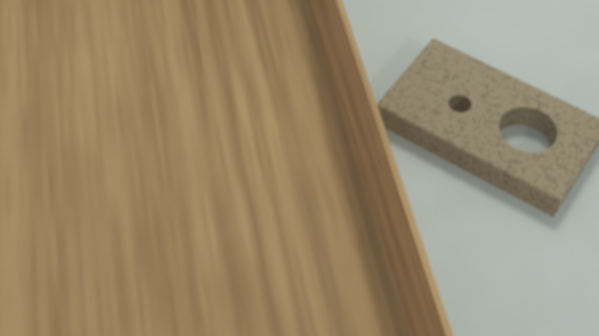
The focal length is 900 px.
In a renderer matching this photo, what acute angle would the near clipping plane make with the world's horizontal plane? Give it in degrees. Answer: 36
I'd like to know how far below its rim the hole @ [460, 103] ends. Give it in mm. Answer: 8
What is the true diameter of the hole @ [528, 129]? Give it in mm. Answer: 19
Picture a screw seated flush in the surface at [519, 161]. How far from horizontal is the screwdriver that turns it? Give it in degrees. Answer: 90
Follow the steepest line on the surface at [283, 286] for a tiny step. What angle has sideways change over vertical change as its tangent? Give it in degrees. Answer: 90
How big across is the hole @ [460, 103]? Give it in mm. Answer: 8
